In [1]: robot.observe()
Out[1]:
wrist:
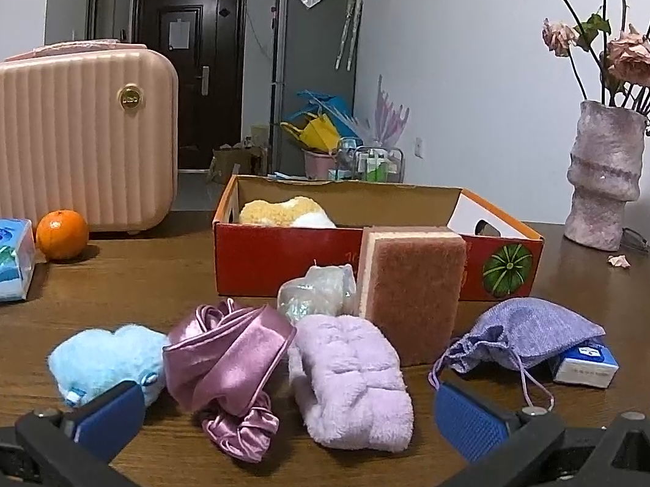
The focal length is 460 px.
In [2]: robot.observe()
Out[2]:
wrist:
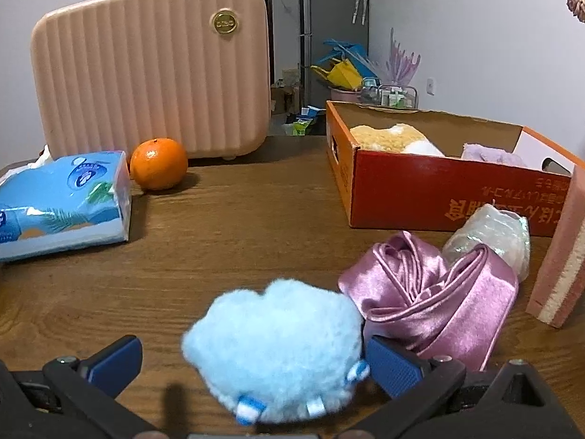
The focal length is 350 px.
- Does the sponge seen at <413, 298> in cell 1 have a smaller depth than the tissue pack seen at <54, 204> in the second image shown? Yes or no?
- no
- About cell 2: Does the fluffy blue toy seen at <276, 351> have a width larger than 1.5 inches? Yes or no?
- yes
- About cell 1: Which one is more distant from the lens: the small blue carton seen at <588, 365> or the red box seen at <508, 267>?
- the red box
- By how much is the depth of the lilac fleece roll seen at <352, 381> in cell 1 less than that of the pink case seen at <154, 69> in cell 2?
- 4.4 inches
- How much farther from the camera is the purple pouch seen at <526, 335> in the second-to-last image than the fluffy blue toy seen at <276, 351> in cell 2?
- 6.5 inches
